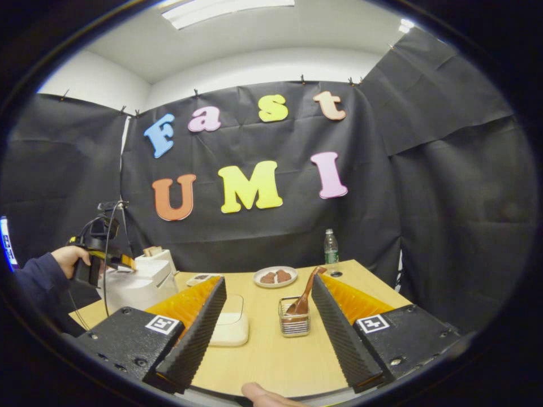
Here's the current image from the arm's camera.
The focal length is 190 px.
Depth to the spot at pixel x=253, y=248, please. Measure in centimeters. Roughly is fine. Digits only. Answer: 96
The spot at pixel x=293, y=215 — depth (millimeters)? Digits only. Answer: 967
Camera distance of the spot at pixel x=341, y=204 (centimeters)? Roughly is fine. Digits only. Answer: 95
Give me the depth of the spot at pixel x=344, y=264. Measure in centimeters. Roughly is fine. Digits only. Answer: 78
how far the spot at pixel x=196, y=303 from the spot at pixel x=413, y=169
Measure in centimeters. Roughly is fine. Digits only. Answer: 110
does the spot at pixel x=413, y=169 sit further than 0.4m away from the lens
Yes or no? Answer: Yes
